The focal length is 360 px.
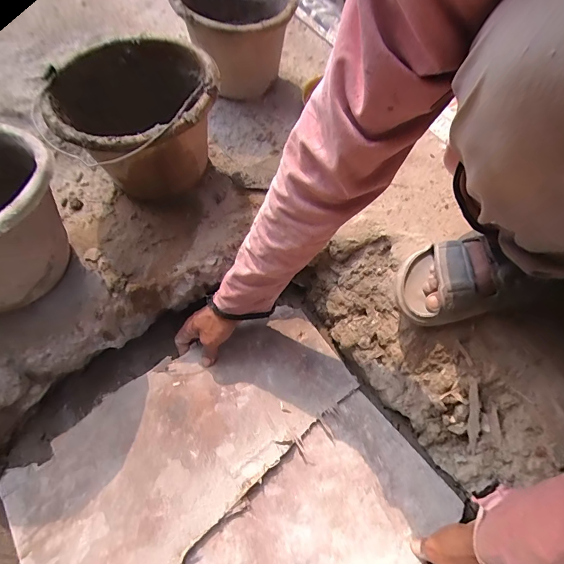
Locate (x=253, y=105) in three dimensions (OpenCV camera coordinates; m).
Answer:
(-0.056, -0.352, 0.720)

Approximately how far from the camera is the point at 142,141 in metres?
0.438

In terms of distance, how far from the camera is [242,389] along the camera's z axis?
1.787 feet

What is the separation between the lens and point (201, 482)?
1.584 ft

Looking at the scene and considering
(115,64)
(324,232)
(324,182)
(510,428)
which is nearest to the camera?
(324,182)

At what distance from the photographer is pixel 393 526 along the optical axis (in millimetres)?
468

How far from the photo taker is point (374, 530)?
0.467 metres

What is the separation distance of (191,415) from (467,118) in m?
0.487

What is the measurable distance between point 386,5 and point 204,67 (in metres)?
0.372

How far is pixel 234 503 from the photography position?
1.543ft

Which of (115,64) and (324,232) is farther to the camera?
(115,64)

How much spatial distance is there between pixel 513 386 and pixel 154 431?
48.2 centimetres

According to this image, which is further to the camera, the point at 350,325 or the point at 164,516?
the point at 350,325

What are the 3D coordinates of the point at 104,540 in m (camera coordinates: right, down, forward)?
(-0.223, 0.326, 0.455)

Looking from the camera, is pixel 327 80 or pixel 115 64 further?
pixel 115 64

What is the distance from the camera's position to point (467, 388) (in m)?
0.487

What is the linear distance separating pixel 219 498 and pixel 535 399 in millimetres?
417

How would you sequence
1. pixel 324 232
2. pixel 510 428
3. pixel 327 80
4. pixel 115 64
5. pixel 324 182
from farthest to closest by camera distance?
pixel 115 64
pixel 510 428
pixel 324 232
pixel 324 182
pixel 327 80

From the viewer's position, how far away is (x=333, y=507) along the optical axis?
478mm

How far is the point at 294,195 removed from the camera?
1.261ft

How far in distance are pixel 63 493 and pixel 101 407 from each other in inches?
4.45

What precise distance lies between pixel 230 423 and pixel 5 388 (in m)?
0.302

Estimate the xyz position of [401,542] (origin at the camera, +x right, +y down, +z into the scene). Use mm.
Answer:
(151, 331, 459)
